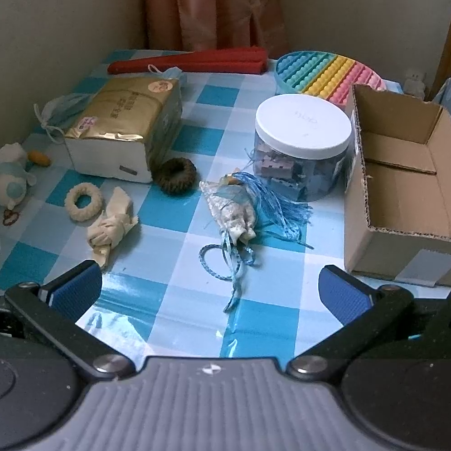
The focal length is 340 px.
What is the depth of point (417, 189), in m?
0.332
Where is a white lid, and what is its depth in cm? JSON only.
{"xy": [304, 127], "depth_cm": 30.4}
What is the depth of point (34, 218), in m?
0.315
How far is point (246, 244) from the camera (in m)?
0.285
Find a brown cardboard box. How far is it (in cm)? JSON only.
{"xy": [418, 223], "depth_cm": 30.1}
